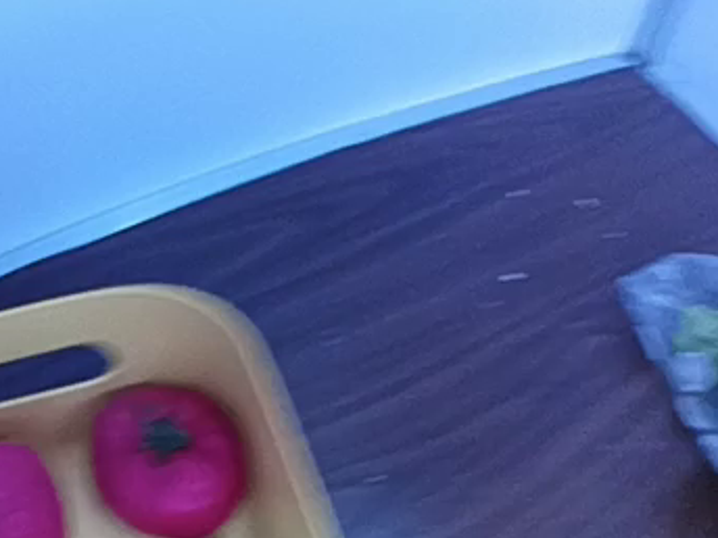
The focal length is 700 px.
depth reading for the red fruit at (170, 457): 320mm.
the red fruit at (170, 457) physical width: 73mm.
